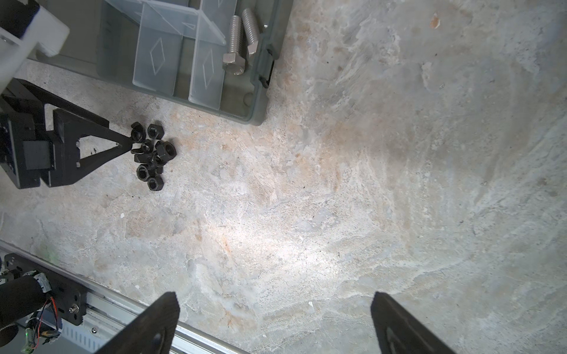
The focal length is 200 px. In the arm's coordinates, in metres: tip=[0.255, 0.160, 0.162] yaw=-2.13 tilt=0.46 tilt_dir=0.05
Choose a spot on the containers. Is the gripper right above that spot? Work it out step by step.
Containers: at (205, 67)
Where the gripper would land: (305, 223)
Gap right in the picture ≈ -0.095 m
Gap up in the picture ≈ 0.156 m
Picture right, in the arm's axes = (cos(yaw), sin(yaw)) = (cos(-2.13), sin(-2.13)) = (-0.531, -0.848)
Picture up, in the arm's axes = (-sin(yaw), cos(yaw)) = (0.848, -0.531)
Move = gap right × picture right + gap up × picture up = -0.095 × (-0.531, -0.848) + 0.156 × (0.848, -0.531) = (0.183, -0.002) m
Goal = tip + move = (0.255, 0.160) + (0.183, -0.002) = (0.438, 0.158) m
Distance to move = √(0.183² + (-0.002)²) = 0.183 m
Lined up (within 0.02 m)? 0.183 ≥ 0.02, so no
